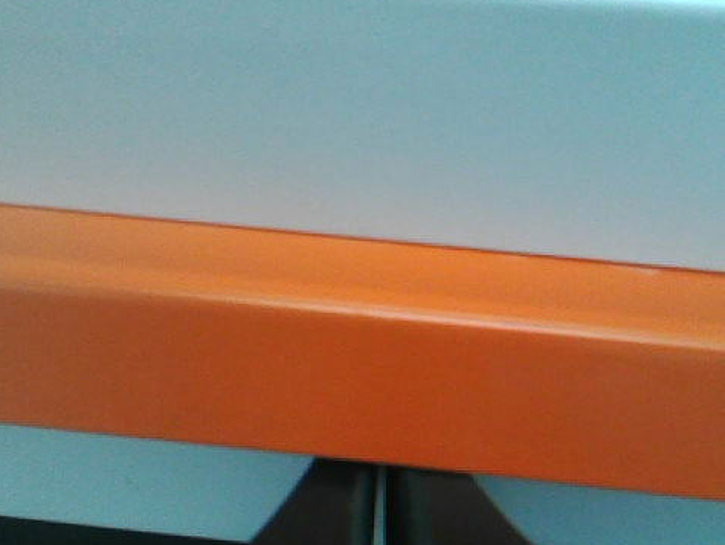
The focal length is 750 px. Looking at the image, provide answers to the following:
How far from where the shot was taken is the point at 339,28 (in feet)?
0.31

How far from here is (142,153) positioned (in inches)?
4.13

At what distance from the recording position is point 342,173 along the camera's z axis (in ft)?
0.33

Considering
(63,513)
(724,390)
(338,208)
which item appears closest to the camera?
(724,390)

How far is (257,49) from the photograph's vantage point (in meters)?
0.10

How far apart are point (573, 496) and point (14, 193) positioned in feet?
0.33

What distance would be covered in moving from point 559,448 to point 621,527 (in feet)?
0.17

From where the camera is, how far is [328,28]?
0.308ft

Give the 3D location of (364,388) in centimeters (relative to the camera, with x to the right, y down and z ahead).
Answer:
(0.0, 1.3, 8.7)

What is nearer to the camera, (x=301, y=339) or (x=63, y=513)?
(x=301, y=339)

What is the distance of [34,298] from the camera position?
0.298 feet

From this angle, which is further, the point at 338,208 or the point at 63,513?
the point at 63,513

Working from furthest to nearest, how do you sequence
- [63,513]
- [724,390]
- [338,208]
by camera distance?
[63,513] → [338,208] → [724,390]

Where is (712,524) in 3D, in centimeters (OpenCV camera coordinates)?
(5.8, 4.2, 12.6)

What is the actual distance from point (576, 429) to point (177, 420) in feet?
0.15

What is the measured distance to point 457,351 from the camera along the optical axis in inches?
3.35

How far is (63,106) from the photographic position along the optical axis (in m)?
0.10

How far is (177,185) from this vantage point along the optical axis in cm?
10.7

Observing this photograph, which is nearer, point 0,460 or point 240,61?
point 240,61

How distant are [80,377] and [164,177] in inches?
1.20

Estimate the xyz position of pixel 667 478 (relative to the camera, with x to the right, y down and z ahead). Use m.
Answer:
(0.035, 0.024, 0.086)

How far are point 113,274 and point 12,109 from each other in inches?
1.24

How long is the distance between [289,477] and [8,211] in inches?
2.54
